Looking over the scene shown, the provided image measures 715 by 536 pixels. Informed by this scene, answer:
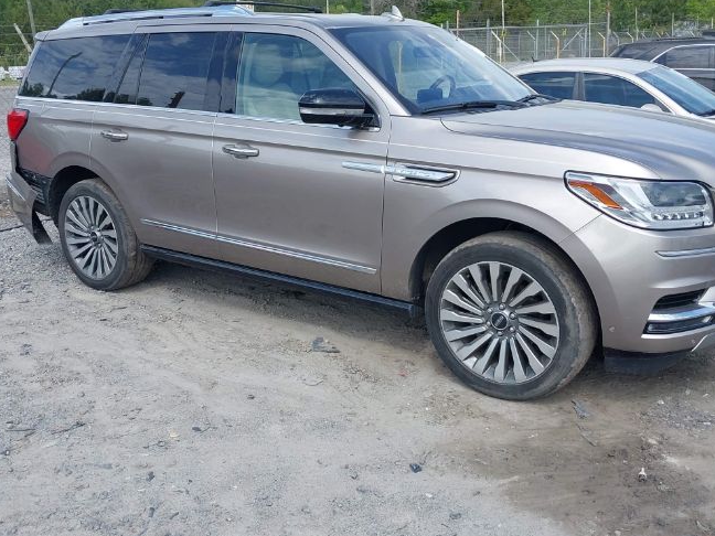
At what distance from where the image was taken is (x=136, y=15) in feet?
19.7

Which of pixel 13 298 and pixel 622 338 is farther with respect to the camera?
pixel 13 298

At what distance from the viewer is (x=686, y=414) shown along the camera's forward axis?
4223 millimetres

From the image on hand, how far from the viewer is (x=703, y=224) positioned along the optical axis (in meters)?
3.91

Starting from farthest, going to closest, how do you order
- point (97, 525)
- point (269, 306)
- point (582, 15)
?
point (582, 15), point (269, 306), point (97, 525)

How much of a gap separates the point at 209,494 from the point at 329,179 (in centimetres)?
194

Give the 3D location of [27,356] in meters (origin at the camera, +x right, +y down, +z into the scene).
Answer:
(-2.09, 0.56, 5.10)

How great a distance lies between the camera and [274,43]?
16.5ft

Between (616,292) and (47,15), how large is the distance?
55.1 metres

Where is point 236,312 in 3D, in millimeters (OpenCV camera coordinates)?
(-870, 321, 5820)

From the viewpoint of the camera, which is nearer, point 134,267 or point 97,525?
point 97,525

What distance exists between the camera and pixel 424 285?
15.3 ft

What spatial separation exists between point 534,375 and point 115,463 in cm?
214

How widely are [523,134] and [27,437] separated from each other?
2.99 meters

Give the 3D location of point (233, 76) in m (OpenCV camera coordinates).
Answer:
(-0.80, -1.24, 5.19)

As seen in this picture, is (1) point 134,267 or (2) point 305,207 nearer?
(2) point 305,207

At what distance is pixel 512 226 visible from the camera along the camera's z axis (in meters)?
4.28

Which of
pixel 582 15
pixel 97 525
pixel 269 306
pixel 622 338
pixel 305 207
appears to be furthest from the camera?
pixel 582 15

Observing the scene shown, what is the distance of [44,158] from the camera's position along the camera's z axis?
6.30m

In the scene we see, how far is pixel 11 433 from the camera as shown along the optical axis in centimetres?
414

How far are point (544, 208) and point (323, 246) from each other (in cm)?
141

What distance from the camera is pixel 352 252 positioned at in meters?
4.70

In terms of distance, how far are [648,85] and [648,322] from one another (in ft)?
17.2
